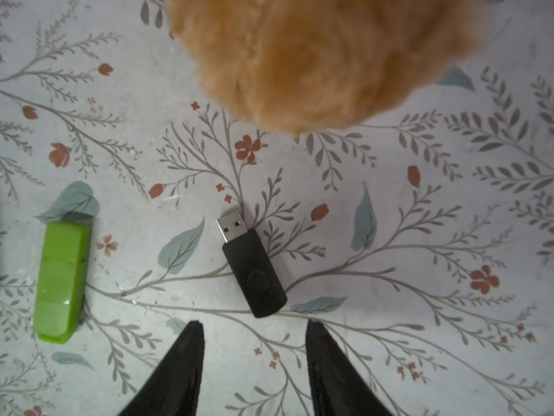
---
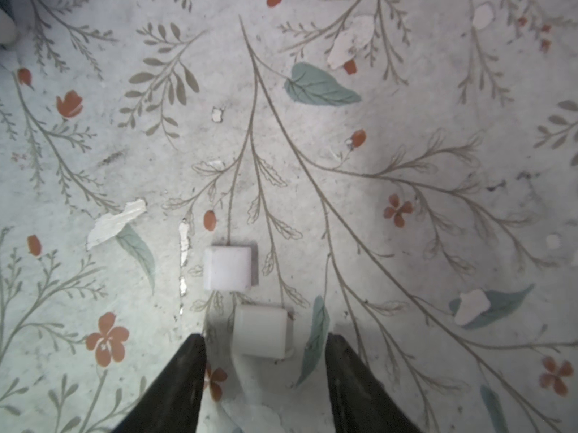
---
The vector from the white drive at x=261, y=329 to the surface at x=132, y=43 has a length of 13.1 cm.
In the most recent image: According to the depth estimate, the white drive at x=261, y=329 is 10.0 cm from the camera.
